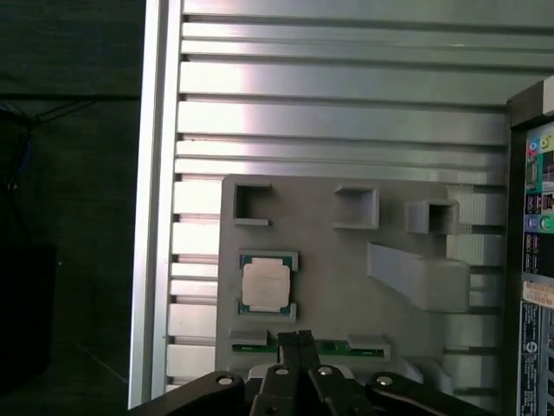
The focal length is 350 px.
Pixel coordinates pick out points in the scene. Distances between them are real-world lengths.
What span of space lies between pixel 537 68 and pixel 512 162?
0.10 meters

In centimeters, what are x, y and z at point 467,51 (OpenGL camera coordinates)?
(19.2, 15.9, -33.9)

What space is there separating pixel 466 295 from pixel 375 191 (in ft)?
0.40

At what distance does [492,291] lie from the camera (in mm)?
334

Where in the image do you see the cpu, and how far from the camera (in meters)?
[266, 284], 0.314 meters

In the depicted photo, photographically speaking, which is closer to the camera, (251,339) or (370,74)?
(251,339)

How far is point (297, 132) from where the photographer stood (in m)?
0.34

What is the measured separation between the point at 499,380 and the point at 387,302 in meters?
0.14

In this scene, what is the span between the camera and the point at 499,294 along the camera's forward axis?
331mm

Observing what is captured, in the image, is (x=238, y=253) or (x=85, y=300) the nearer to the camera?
(x=238, y=253)

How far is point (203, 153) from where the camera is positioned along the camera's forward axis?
34.0 centimetres

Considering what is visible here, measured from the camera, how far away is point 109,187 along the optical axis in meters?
1.18

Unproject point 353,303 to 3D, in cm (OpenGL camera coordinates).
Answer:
(7.5, -8.8, -32.8)

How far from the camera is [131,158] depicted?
46.71 inches

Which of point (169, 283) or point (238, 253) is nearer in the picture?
point (238, 253)

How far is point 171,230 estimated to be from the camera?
1.113 ft

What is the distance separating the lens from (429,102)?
339 millimetres

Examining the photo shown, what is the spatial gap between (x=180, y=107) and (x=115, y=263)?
98.8 centimetres
